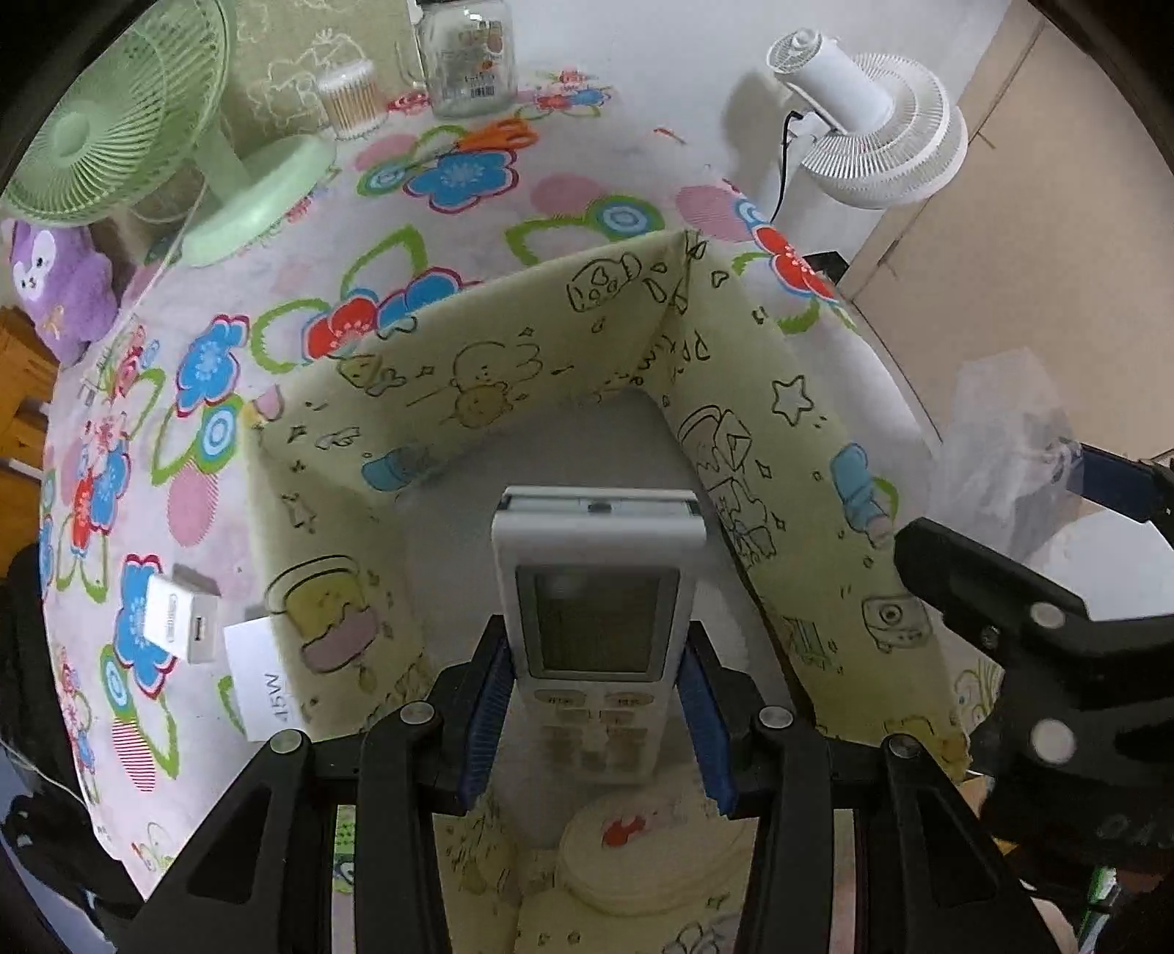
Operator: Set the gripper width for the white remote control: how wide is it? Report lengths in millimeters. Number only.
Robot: 41
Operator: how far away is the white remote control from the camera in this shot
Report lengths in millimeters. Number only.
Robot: 92
